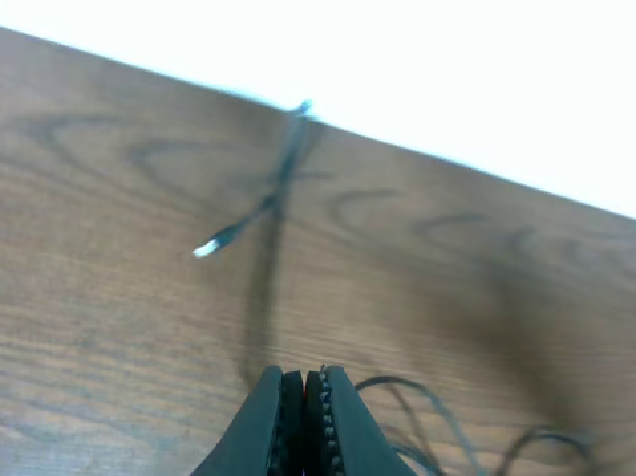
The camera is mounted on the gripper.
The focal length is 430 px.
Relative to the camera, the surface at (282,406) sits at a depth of 7.7 cm.
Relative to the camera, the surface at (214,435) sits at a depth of 35.3 cm.
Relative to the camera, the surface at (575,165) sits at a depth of 53.4 cm.
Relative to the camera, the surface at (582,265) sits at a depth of 56.9 cm.
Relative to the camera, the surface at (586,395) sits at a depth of 50.3 cm.
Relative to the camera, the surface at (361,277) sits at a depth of 44.9 cm.
